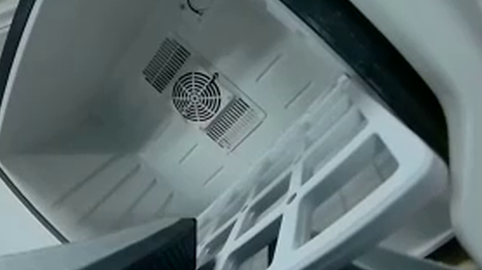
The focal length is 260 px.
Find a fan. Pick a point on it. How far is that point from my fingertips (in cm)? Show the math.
Where the fingertips would meet: at (221, 220), depth ≈ 10.7 cm
Fan: at (195, 94), depth ≈ 41.2 cm
Forward = object depth − fingertip depth = 41.2 − 10.7 = 30.5 cm
Right of the fingertips ≈ -6.0 cm
Down from the fingertips ≈ -5.9 cm
Total distance = √(forward² + right² + down²) = √(30.5² + (-6.0)² + (-5.9)²) = 31.6 cm
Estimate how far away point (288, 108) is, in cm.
39.4
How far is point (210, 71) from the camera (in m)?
0.398
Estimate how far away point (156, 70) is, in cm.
41.2
